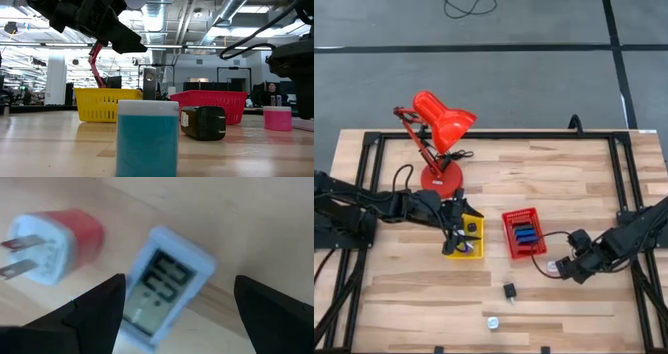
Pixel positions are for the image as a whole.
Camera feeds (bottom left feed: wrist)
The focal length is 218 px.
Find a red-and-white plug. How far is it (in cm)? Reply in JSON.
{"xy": [53, 254], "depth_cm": 9.5}
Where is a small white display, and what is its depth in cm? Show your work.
Location: (164, 289)
Opposite edges: (131, 339), (188, 240)
Size in pixels = √((188 - 131)² + (339 - 240)²) = 114 px
Physical size ≈ 6.0 cm
Distance from the camera = focal length × physical size / size in pixels = 218 × 6.0 / 114 = 11.5 cm
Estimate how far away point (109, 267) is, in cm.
12.9
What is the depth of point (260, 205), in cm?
10.2
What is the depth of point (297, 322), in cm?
6.5
